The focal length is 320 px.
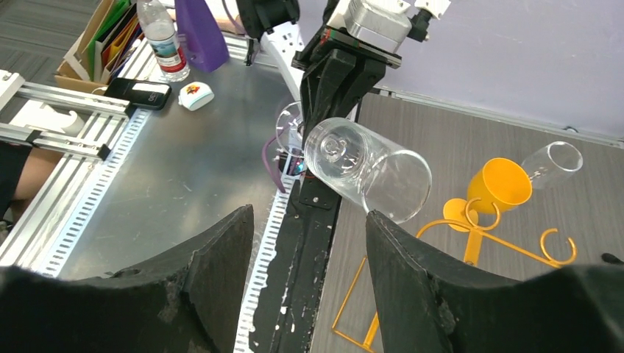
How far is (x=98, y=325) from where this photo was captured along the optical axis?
47mm

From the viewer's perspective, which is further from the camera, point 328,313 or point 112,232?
point 112,232

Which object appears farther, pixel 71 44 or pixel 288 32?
pixel 71 44

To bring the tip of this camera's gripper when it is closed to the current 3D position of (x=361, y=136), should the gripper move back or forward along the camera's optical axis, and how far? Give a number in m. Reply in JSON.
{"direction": "forward", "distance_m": 0.093}

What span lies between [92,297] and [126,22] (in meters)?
1.35

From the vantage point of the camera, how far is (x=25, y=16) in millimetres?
1927

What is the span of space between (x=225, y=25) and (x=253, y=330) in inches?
29.54

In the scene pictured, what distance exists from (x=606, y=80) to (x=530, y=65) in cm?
16.7

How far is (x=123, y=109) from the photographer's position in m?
0.70

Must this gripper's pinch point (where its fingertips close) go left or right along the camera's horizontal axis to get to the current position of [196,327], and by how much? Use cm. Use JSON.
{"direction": "left", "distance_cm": 2.5}

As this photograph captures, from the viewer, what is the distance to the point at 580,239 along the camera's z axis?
657 mm

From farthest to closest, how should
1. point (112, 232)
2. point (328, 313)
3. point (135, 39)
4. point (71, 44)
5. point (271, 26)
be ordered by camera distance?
point (71, 44), point (135, 39), point (112, 232), point (328, 313), point (271, 26)

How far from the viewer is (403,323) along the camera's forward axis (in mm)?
86

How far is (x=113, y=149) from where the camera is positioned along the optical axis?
0.69 metres

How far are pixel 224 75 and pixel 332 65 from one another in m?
0.59

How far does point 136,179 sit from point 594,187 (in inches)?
39.74

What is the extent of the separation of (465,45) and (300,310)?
2.168 ft

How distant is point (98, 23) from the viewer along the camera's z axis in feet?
3.36

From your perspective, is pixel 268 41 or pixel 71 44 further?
pixel 71 44

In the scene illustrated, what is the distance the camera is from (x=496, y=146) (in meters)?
0.75

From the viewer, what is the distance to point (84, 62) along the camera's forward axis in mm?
1092

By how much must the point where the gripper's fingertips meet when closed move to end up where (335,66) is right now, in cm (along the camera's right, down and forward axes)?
(2.2, -11.4, 12.9)

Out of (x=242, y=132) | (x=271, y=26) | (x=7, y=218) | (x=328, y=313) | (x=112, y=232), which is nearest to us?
(x=271, y=26)

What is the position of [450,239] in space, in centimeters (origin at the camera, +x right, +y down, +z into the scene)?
(27.7, 12.5, 64.2)

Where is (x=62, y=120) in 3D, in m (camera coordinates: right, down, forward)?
(-0.559, -0.128, 0.702)

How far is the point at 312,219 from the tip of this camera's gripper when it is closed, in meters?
0.50

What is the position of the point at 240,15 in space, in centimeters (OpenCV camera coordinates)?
(-12.1, -27.0, 52.7)
